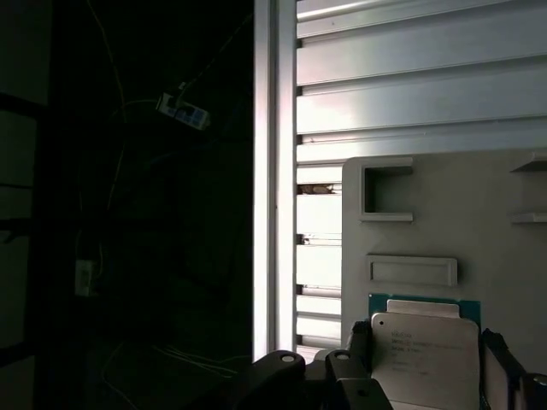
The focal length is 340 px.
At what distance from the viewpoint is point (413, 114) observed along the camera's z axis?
0.235 m

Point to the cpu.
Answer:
[426, 357]

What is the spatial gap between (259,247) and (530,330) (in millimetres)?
182

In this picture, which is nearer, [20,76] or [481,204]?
[481,204]

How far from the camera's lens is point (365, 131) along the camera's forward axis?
0.806 feet

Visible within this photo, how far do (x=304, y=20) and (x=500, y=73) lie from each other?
0.144 metres

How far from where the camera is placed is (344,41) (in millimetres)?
253

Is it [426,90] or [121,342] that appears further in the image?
[121,342]

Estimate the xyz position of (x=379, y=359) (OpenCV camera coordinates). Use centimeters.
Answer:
(4.9, 6.7, 15.2)

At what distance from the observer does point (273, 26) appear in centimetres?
26.8

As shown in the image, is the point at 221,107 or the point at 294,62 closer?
the point at 294,62

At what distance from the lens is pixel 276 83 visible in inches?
10.50

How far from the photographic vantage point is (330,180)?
25.3cm

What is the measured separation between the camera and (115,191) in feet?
4.488

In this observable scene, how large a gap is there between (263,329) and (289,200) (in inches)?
3.88

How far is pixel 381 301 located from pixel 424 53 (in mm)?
175

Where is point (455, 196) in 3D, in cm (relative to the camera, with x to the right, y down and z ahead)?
(12.0, -1.0, 22.0)

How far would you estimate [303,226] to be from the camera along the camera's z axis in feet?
0.845
